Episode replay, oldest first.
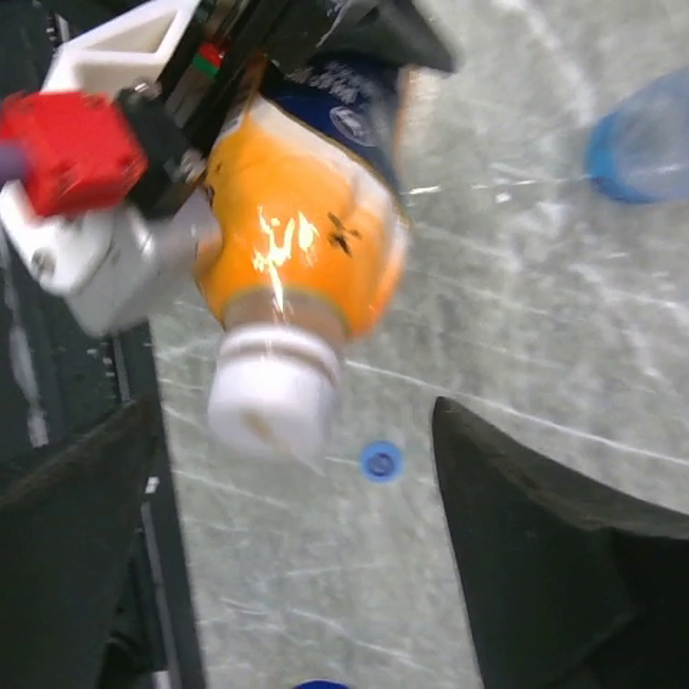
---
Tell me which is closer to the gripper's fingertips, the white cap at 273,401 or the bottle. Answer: The white cap
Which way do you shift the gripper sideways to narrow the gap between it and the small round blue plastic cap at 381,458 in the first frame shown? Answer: Right
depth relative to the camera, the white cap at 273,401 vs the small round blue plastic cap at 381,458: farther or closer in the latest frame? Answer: Closer
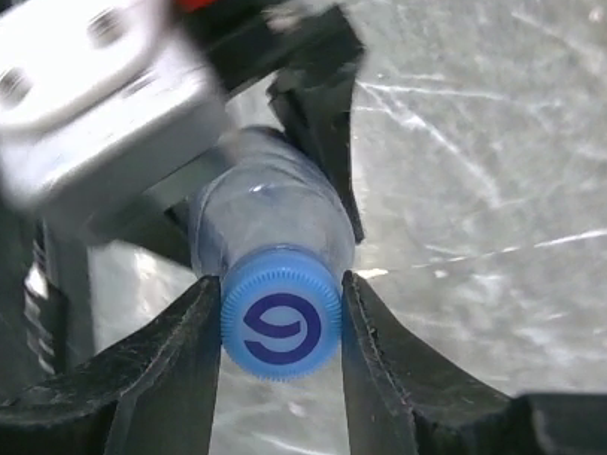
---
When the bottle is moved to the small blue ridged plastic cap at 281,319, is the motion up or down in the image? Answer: Down
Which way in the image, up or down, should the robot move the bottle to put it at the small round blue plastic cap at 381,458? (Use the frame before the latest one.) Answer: Down
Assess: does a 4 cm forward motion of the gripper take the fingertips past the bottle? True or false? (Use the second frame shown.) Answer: True
